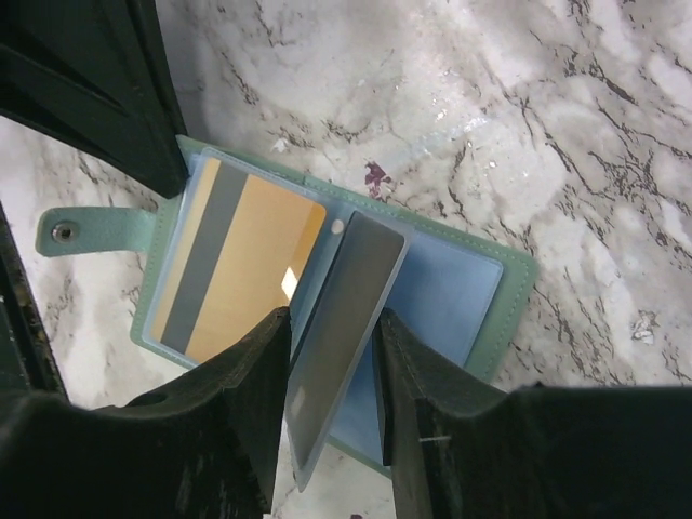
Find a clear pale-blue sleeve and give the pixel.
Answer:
(341, 314)

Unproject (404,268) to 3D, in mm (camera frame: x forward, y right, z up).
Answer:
(172, 22, -2)

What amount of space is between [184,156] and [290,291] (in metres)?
0.071

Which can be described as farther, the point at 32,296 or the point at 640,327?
the point at 32,296

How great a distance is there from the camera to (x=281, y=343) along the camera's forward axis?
4.92 inches

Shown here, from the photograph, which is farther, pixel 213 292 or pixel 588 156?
pixel 213 292

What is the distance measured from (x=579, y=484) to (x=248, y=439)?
6.9 centimetres

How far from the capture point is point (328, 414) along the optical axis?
0.152m

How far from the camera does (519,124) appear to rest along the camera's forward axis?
0.160 m

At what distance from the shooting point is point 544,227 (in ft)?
0.520

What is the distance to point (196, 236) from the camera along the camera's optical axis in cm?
17.9

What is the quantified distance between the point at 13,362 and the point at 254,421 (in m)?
0.242

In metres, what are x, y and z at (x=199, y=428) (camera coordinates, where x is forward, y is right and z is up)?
(0.060, -0.021, -0.023)

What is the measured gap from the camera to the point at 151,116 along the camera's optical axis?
0.155m

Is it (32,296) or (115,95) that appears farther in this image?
(32,296)

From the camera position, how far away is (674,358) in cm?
14.7

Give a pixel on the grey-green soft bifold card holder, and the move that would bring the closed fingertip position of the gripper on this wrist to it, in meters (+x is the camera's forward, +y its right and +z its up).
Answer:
[476, 281], offset (0.017, 0.056, 0.012)

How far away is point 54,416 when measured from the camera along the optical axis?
1.41 inches

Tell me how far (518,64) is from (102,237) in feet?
0.606
